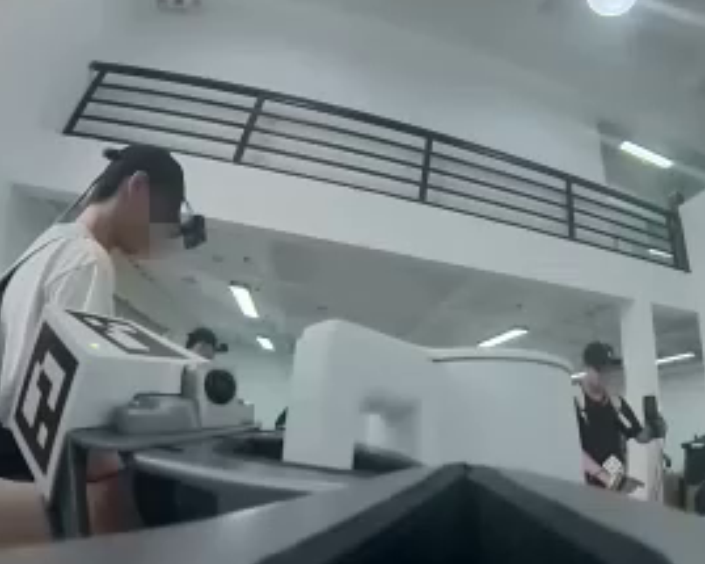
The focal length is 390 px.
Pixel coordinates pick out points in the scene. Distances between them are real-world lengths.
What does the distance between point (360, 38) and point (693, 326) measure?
4582 mm

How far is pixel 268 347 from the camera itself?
19.021 ft

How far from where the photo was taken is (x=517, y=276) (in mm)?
2864

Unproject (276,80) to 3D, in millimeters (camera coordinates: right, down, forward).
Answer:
(-743, -1753, 3429)

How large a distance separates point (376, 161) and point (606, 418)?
101.21 inches

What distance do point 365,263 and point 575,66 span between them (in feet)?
10.374

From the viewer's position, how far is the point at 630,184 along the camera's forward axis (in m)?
3.605

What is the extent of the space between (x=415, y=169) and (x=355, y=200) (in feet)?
2.212

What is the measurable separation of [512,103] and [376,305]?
2588 millimetres

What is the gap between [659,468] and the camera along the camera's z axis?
2373 millimetres

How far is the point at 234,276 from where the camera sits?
4303 mm

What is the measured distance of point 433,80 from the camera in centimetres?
360.4

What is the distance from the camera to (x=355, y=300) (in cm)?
430.8

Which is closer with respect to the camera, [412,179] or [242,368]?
[412,179]

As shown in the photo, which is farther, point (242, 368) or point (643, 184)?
point (242, 368)

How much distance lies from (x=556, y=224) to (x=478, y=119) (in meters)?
1.277

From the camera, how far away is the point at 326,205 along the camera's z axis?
9.558 ft

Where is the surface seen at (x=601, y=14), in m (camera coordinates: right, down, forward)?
(2.144, -2.594, 2.776)

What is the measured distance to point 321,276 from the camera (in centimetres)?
397.2

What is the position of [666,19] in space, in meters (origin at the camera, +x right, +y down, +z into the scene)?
(3.010, -2.822, 2.742)
